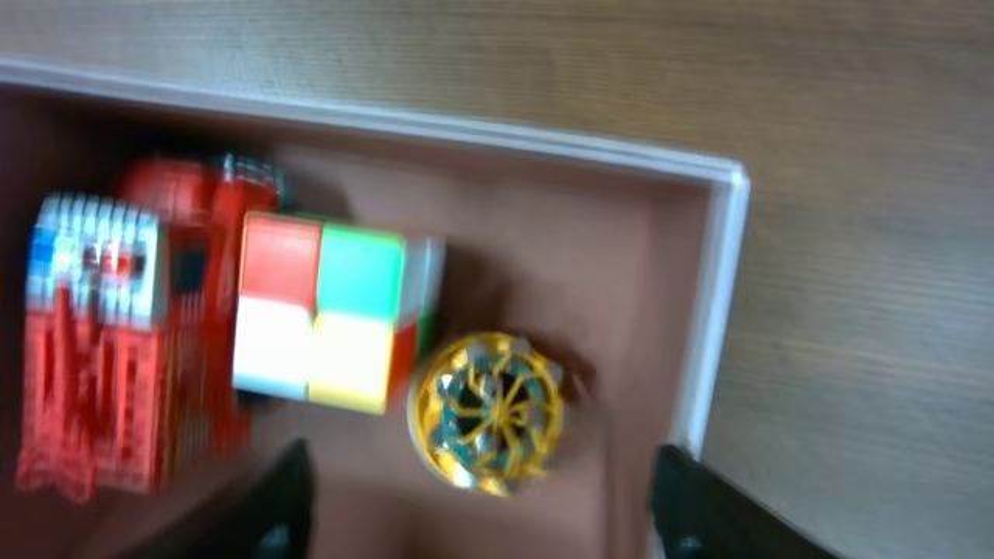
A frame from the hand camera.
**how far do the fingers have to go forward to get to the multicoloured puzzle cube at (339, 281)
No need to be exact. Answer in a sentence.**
Projected onto the approach axis, the distance from the fingertips to the multicoloured puzzle cube at (339, 281) comes to 2 inches.

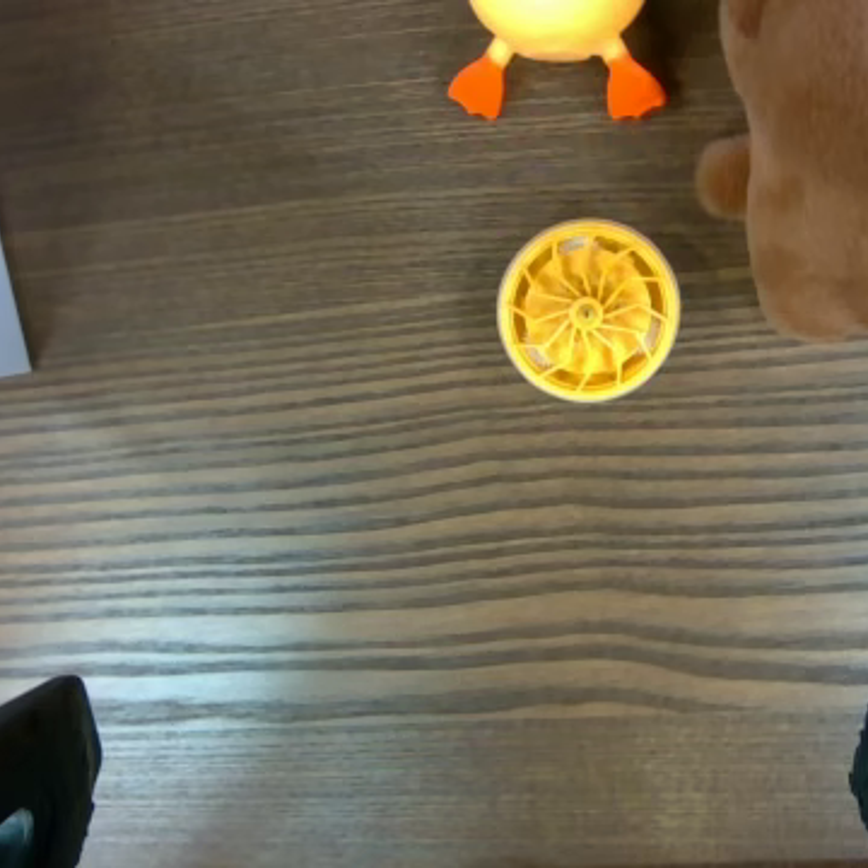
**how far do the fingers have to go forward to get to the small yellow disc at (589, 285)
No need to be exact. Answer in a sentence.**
Projected onto the approach axis, the distance from the fingertips to the small yellow disc at (589, 285) comes to 6 inches.

